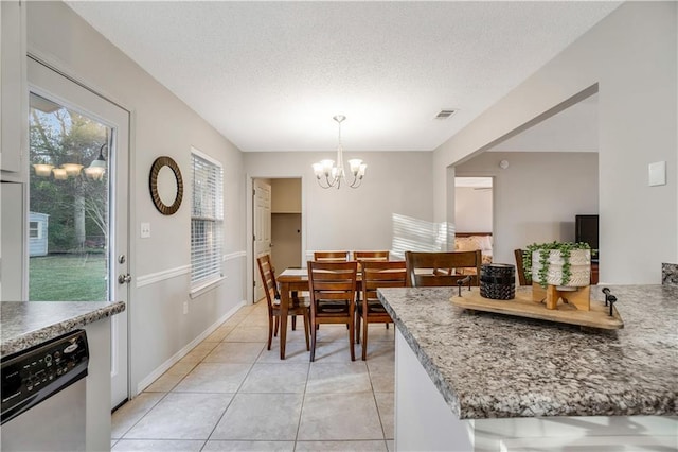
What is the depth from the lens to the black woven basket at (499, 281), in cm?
102.1
